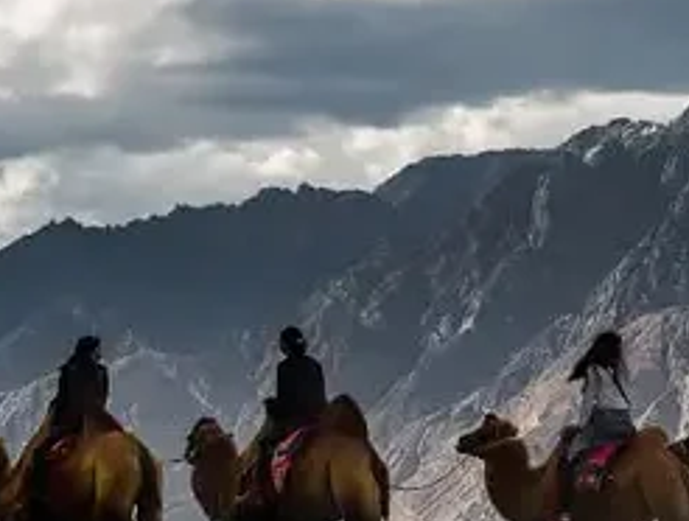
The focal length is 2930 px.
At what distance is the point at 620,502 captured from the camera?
29533 mm

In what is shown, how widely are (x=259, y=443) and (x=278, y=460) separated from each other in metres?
0.33

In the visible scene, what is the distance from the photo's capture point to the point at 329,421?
95.5ft

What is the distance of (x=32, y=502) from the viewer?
28.3 metres

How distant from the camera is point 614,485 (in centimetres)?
2962

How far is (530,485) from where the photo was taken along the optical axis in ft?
102

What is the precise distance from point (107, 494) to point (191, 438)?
15.1ft

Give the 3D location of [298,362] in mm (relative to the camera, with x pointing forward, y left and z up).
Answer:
(28723, 453, -1003)

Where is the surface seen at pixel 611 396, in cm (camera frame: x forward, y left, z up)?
(3001, -275, -139)

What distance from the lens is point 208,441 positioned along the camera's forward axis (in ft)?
106

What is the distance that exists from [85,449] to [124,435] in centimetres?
49

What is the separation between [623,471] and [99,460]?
5365 millimetres

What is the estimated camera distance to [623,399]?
29.6 meters

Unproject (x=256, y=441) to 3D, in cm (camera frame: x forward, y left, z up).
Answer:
(2895, 87, -179)

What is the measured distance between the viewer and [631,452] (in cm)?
2970

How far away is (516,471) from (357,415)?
2.87m

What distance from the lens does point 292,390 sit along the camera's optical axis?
95.1ft
